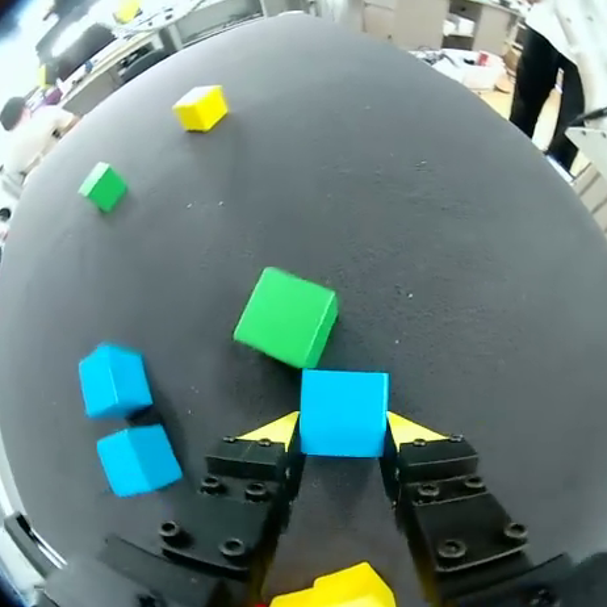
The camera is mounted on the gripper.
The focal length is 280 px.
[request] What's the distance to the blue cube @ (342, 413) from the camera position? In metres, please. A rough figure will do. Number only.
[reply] 0.09
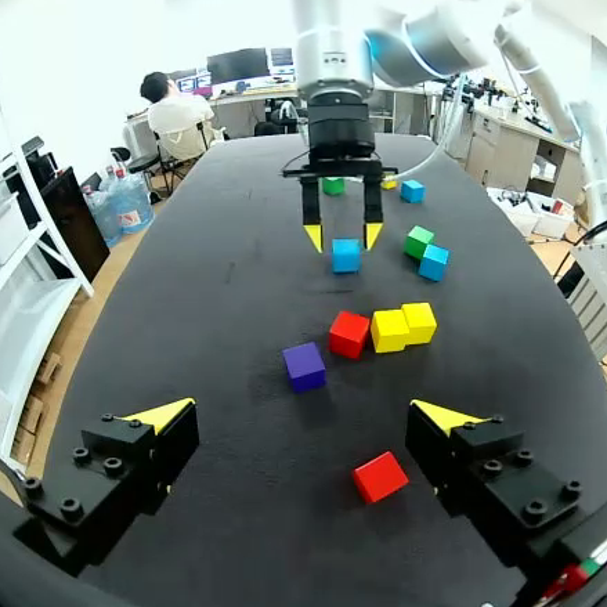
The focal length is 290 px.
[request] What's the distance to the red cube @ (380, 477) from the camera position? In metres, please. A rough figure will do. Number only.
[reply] 0.18
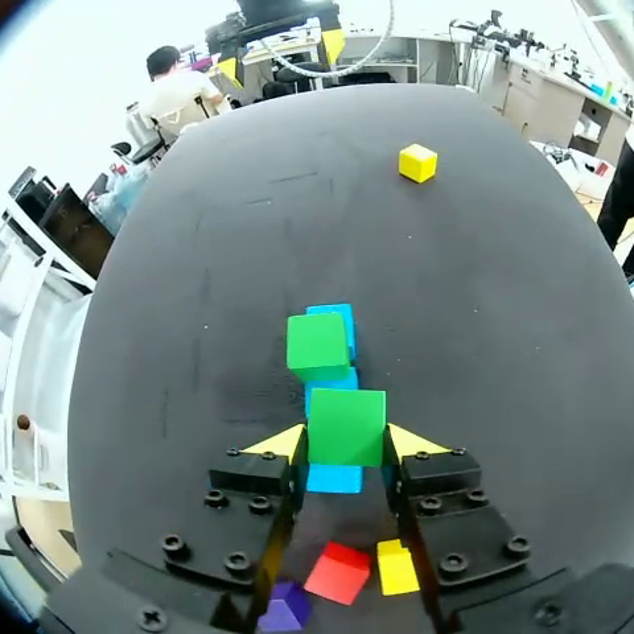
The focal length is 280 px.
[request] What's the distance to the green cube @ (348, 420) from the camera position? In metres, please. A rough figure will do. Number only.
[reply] 0.11
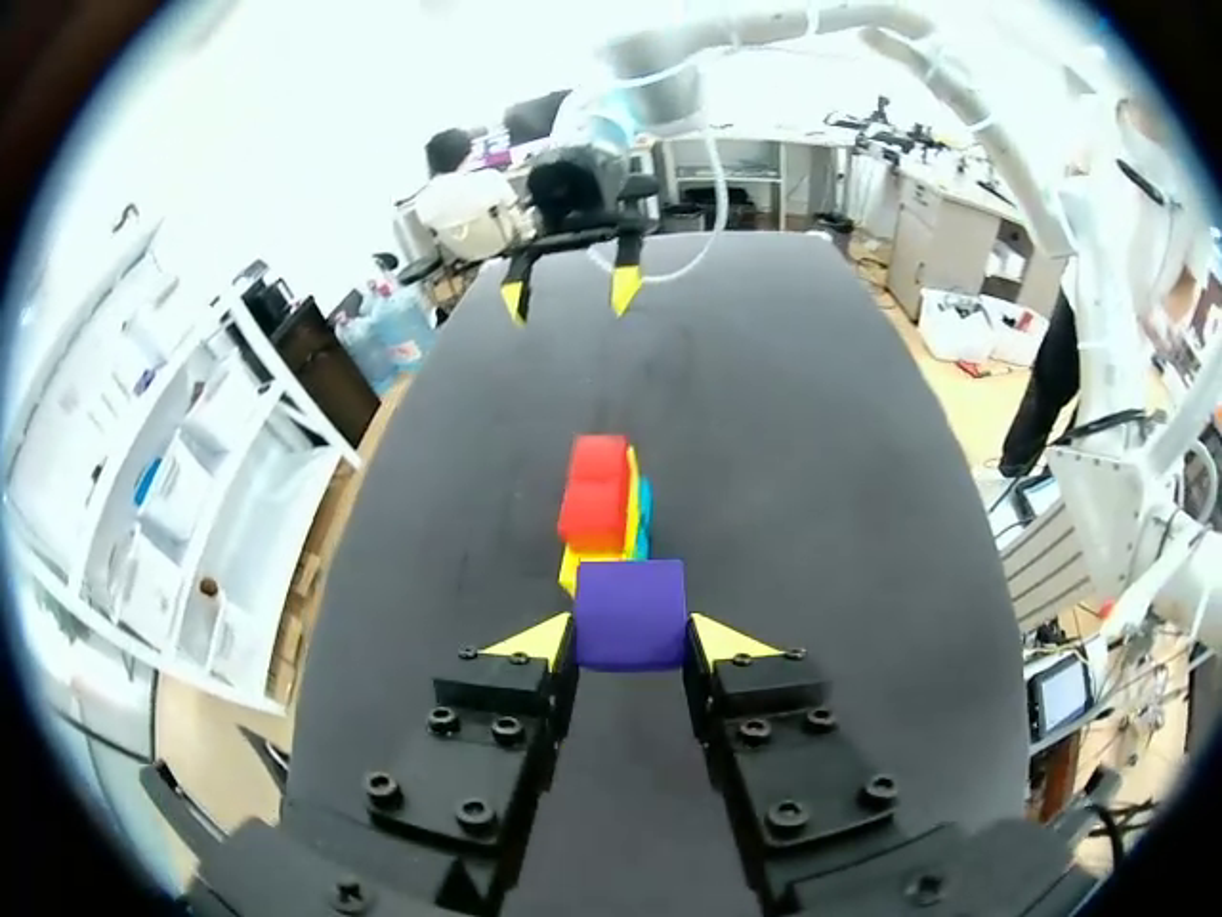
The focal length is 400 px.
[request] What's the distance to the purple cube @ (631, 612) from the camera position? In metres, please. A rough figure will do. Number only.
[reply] 0.11
